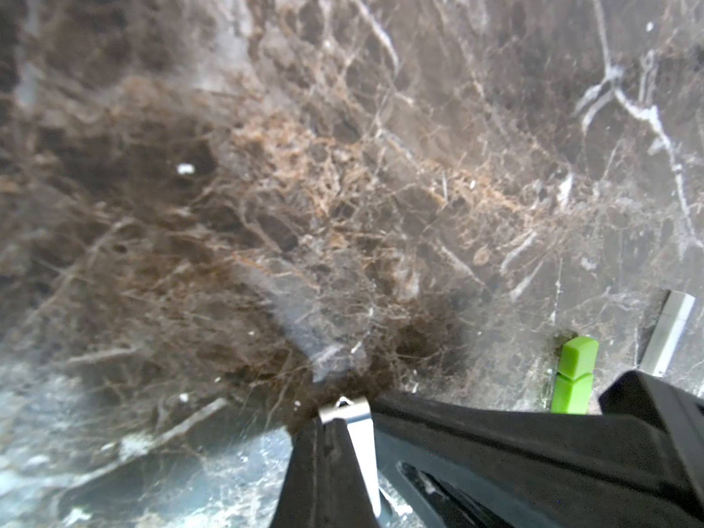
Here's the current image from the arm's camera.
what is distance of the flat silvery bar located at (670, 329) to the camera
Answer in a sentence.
From where the picture was taken, the flat silvery bar located at (670, 329) is about 22.7 cm away.
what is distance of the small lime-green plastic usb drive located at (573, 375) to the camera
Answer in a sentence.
From where the picture was taken, the small lime-green plastic usb drive located at (573, 375) is about 17.3 cm away.
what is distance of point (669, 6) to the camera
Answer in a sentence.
From where the picture was taken, point (669, 6) is about 15.3 cm away.
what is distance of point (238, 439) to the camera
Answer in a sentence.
From where the picture was taken, point (238, 439) is about 9.3 cm away.
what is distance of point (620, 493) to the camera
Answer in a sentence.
From where the picture was taken, point (620, 493) is about 8.0 cm away.
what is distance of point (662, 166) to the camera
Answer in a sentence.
From where the picture was taken, point (662, 166) is about 18.4 cm away.
